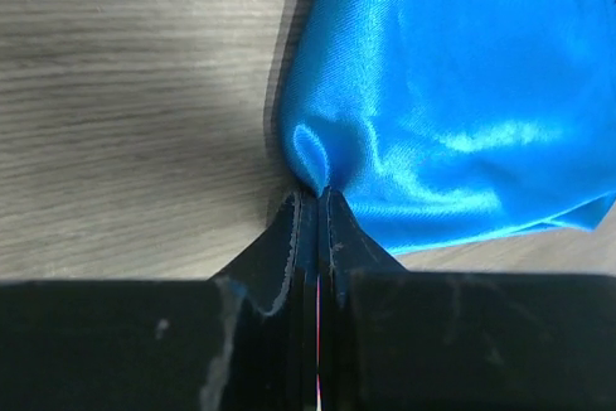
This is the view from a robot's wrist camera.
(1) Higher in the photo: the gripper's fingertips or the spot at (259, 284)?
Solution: In the photo, the gripper's fingertips appear higher than the spot at (259, 284).
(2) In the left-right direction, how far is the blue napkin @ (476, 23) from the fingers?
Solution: It comes to 0.052 metres right.
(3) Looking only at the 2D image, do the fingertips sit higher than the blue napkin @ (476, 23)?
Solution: No.
